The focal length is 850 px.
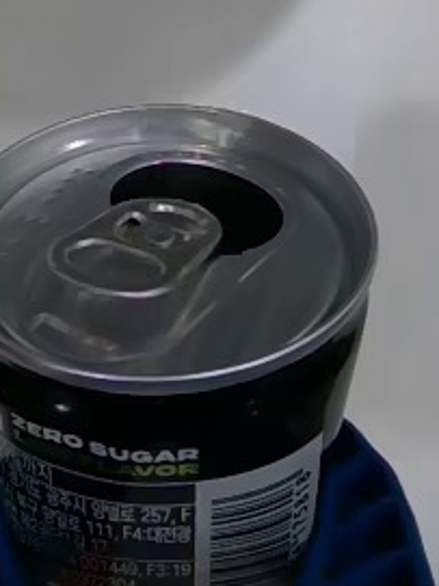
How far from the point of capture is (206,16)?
0.339 meters

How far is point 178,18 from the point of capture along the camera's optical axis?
33.8 centimetres

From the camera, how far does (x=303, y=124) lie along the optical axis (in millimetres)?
341

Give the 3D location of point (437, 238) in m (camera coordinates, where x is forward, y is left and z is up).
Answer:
(0.346, -0.087, 0.022)

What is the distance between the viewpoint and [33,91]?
0.333m

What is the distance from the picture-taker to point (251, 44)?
340 mm

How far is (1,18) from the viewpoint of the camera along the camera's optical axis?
33.1 centimetres

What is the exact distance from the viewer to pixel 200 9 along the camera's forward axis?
338 mm

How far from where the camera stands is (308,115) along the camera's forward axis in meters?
0.342

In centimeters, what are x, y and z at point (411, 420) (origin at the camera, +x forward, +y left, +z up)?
(34.4, -7.5, -4.9)

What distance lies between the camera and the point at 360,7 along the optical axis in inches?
13.55
